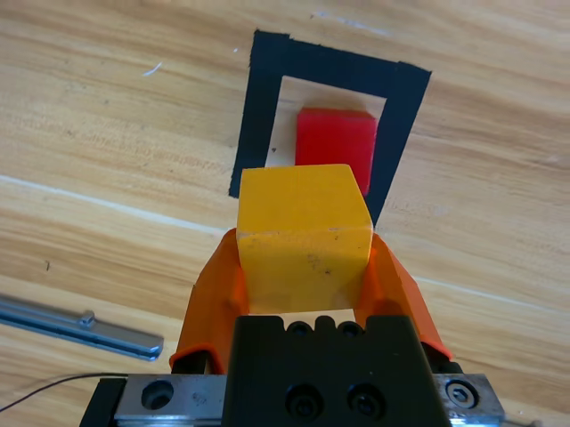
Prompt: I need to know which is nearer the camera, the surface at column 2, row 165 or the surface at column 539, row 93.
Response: surface at column 539, row 93

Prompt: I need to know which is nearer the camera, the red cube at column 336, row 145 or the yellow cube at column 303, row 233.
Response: yellow cube

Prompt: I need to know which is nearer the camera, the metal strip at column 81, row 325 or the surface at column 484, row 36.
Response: surface at column 484, row 36

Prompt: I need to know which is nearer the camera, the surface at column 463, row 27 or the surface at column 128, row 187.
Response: surface at column 463, row 27

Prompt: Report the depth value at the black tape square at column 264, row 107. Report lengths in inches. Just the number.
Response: 8.4

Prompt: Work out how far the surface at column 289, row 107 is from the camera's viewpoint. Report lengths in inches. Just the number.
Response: 8.3

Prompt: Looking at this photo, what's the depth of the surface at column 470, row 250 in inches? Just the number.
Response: 9.3

